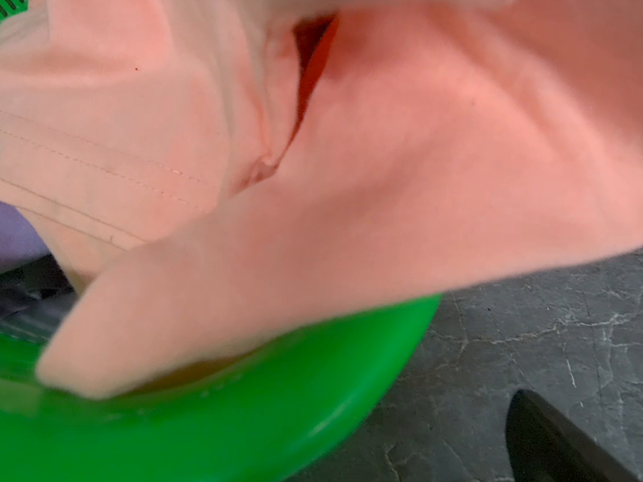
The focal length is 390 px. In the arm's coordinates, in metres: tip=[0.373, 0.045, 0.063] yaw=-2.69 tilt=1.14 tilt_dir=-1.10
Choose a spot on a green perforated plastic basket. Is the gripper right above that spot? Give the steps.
Green perforated plastic basket: pixel (129, 465)
Where the gripper would land: (321, 458)
Gap right in the picture ≈ -0.027 m
Gap up in the picture ≈ -0.012 m
Picture right, in the arm's axes = (cos(yaw), sin(yaw)) = (cos(-2.69), sin(-2.69)) = (-0.900, -0.436)
Picture up, in the arm's axes = (-sin(yaw), cos(yaw)) = (0.436, -0.900)
Move = gap right × picture right + gap up × picture up = -0.027 × (-0.900, -0.436) + (-0.012) × (0.436, -0.900) = (0.019, 0.023) m
Target = tip + move = (0.373, 0.045) + (0.019, 0.023) = (0.392, 0.068) m
Distance to move = √(0.019² + 0.023²) = 0.030 m
Lined up (within 0.02 m)? 0.030 ≥ 0.02, so no
